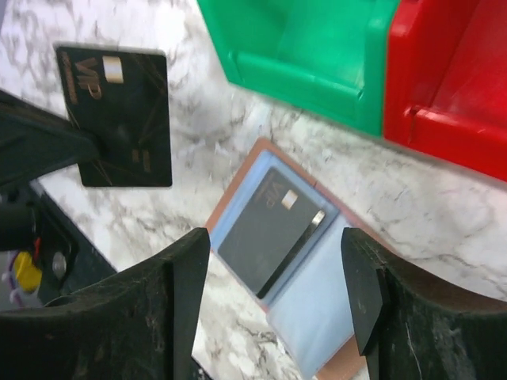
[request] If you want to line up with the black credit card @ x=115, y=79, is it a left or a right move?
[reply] Left
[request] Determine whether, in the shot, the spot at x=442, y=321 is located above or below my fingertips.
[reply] Below
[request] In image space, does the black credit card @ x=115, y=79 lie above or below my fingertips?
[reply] Above
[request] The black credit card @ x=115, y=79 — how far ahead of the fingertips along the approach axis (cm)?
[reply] About 8.5 cm
